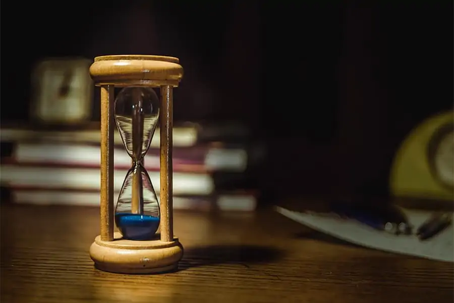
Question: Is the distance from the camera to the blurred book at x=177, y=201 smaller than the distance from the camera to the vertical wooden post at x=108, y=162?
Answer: nope

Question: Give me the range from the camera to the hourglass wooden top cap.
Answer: around 42.4 cm

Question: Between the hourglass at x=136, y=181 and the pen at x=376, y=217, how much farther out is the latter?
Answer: around 12.3 cm

